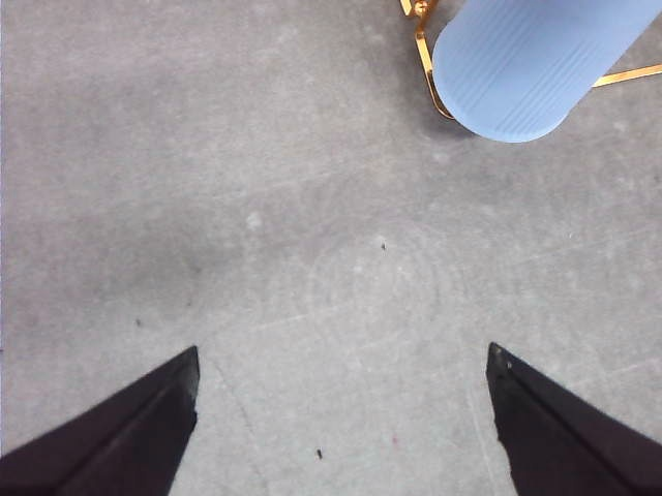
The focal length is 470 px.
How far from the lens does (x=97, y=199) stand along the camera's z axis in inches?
10.77

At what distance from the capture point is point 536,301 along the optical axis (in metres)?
0.295

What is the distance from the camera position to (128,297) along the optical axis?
0.267 metres

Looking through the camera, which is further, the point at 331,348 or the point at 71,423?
the point at 331,348

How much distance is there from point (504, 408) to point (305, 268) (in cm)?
18.3

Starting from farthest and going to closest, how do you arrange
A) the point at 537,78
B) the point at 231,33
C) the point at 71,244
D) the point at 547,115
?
the point at 231,33
the point at 71,244
the point at 547,115
the point at 537,78

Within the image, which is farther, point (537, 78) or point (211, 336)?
point (211, 336)

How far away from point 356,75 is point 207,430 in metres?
0.233

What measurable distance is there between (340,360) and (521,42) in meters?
0.188

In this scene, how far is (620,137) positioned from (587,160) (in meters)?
0.031

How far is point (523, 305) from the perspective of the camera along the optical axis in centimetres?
29.4

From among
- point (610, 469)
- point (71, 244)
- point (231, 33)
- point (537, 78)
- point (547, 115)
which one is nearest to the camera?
point (610, 469)

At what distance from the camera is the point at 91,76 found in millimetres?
285

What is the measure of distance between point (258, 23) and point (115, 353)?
219 millimetres

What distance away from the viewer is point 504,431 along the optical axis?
0.112 meters

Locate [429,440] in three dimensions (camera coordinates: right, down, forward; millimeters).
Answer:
(50, 113, 275)

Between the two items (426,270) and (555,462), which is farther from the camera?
(426,270)

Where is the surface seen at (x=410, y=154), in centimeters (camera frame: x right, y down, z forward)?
(4.2, -6.0, 30.1)

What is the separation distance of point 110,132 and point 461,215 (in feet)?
0.721

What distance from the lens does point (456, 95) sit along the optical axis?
9.96 inches

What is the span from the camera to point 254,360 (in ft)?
0.887

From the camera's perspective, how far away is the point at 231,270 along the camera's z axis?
27.7 cm

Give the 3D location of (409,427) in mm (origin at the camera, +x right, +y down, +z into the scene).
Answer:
(38, 105, 275)
